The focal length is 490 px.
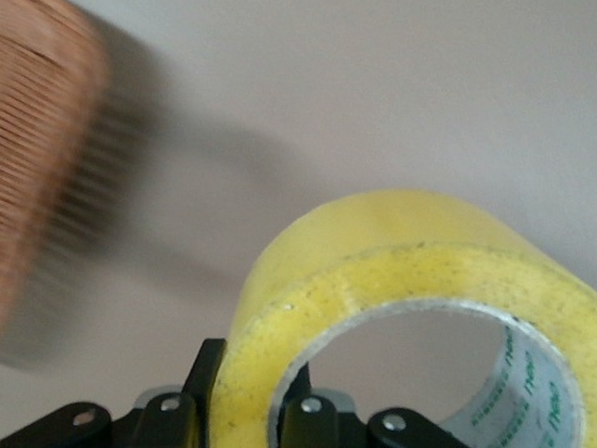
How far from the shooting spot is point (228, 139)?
0.301 metres

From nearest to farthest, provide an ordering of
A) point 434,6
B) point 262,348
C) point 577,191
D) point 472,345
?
point 262,348, point 434,6, point 577,191, point 472,345

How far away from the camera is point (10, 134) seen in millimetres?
295

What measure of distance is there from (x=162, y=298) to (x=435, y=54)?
23.2cm

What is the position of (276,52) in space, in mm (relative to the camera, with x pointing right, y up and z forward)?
(-13, 104, 290)

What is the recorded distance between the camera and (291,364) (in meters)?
0.116

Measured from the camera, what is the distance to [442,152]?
0.304m

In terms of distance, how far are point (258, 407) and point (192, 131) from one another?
21.5cm

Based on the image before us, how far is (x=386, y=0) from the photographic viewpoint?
285 millimetres

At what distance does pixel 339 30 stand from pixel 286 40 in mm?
32

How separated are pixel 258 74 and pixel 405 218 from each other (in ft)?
0.659

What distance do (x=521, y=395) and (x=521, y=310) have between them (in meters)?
0.052

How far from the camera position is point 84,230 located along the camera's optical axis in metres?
0.311

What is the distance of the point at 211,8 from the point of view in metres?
0.284

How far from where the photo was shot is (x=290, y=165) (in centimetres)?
30.5

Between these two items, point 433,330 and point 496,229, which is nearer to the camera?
point 496,229

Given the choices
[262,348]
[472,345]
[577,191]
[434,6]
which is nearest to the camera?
[262,348]

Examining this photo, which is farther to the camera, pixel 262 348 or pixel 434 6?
pixel 434 6

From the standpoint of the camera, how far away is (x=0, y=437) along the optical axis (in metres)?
0.342

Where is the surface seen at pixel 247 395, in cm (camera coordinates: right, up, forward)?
(-1.2, -4.1, 11.9)

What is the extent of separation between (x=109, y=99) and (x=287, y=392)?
0.235 meters

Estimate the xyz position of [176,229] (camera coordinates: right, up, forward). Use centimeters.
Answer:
(-7.9, -0.3, 31.2)

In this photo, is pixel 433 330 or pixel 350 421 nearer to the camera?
pixel 350 421
